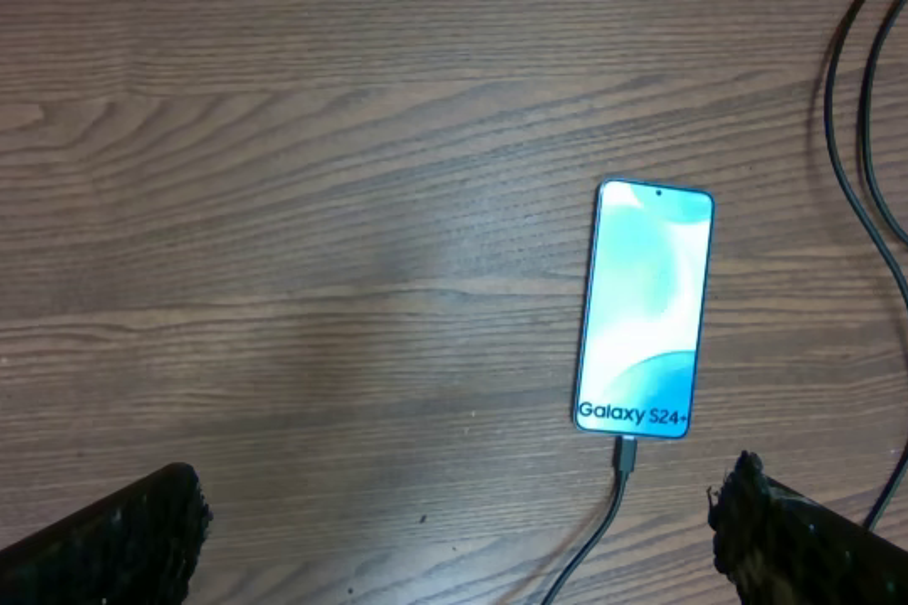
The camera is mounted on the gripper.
Tell me which way, left or right, the TCP should go for the phone at pixel (x=654, y=217).
right
What's the remaining forward stroke to the phone at pixel (x=654, y=217)? [cm]
25.8
